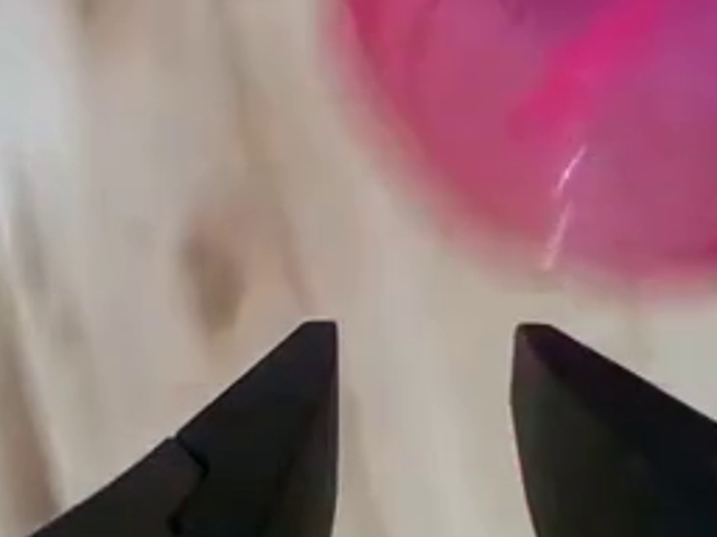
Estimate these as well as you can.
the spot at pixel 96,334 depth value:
29.5 cm
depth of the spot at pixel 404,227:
32.9 cm
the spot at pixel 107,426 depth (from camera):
29.4 cm
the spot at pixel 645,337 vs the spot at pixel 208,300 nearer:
the spot at pixel 208,300
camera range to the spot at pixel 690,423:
7.9 cm
